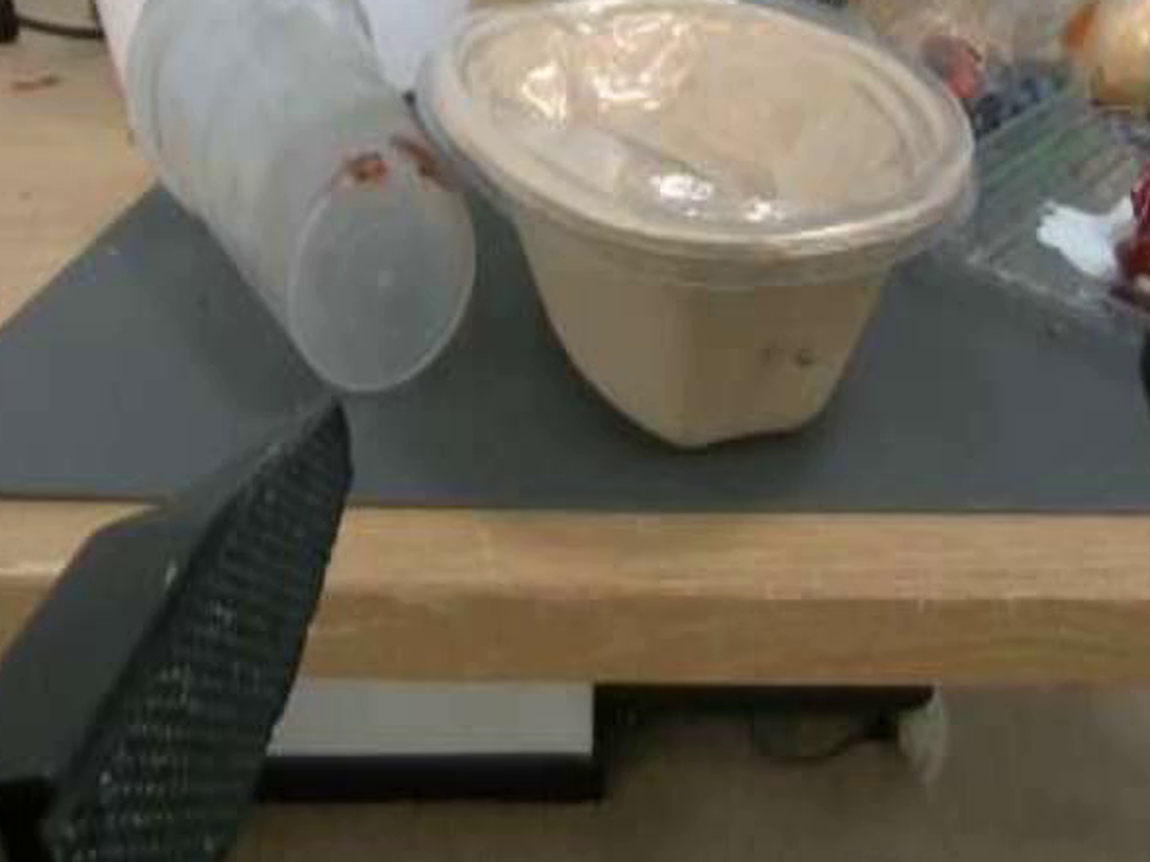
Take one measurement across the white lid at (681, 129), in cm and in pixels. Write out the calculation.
Actual span ~ 15.7 cm
Edge pixels: (430, 71), (968, 196)
Span in the image = sqrt((968 - 430)**2 + (196 - 71)**2) = 552 px
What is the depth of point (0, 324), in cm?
33.4
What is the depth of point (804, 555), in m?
0.26
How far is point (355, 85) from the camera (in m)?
0.30
